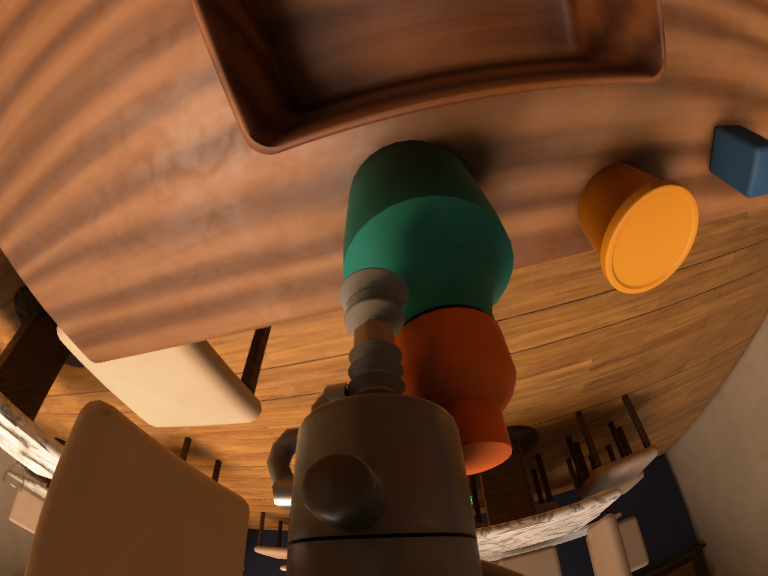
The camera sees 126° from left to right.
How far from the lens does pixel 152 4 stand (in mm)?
138

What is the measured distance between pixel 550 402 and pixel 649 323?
79.7cm

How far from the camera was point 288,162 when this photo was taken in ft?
0.733

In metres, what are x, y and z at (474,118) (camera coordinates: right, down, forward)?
(0.060, -0.113, 0.208)

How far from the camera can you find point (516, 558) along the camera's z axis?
218.4 cm

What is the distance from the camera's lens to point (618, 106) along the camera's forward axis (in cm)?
19.5

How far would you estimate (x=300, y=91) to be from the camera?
190 mm

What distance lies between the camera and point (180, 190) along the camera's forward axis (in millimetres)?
228

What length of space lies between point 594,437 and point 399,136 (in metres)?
3.234

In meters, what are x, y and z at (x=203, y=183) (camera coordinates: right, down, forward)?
(-0.134, -0.078, 0.227)

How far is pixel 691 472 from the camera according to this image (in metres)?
2.754

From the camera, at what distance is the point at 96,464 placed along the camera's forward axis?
36.3cm

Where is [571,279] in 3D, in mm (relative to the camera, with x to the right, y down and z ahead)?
(797, -36, 1336)

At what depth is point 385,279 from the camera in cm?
11.7

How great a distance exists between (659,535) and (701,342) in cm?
310.6

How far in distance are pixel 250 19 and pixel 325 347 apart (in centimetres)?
146.0

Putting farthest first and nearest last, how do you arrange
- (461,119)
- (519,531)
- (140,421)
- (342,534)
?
(140,421) → (519,531) → (461,119) → (342,534)

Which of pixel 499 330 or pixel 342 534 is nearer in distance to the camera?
pixel 342 534

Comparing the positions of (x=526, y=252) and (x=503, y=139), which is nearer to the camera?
(x=503, y=139)

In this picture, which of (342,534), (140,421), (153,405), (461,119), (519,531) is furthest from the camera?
(140,421)

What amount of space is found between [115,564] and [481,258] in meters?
0.661

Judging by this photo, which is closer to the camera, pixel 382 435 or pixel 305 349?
pixel 382 435

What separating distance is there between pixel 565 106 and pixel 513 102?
41mm
